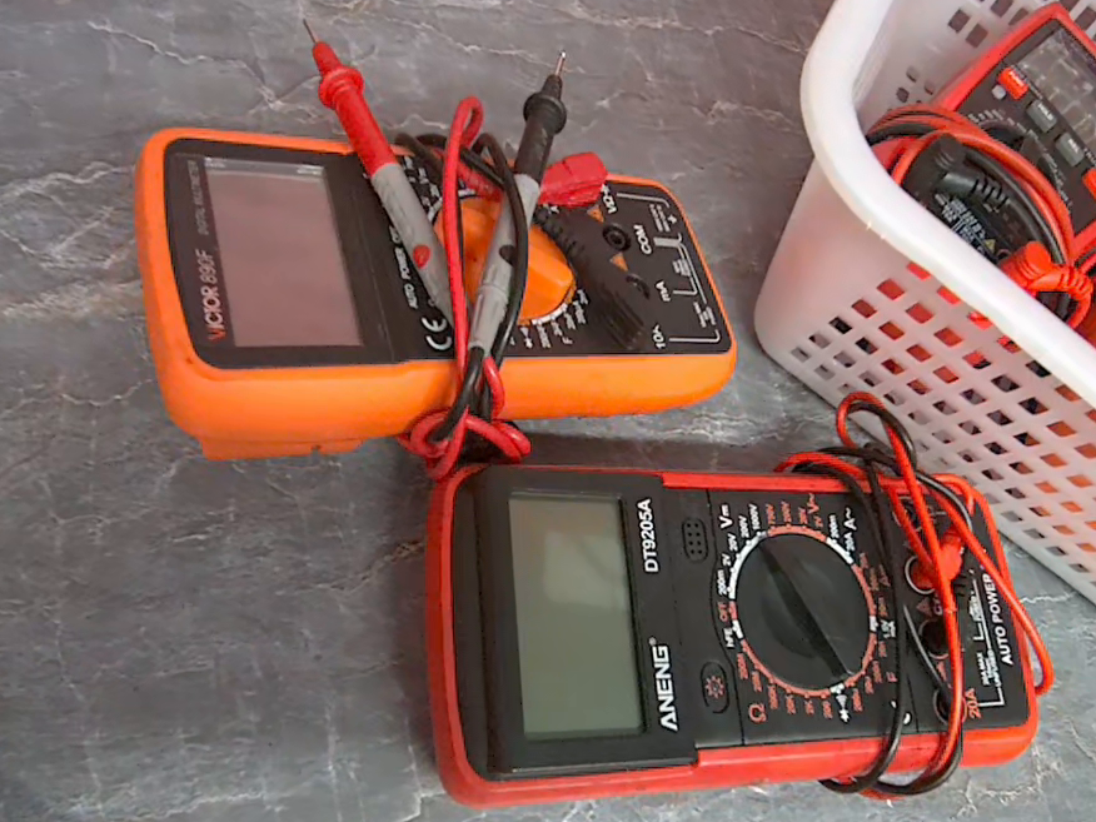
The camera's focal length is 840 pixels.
the red multimeter seen at (672, 638) width (real): 8.4 cm
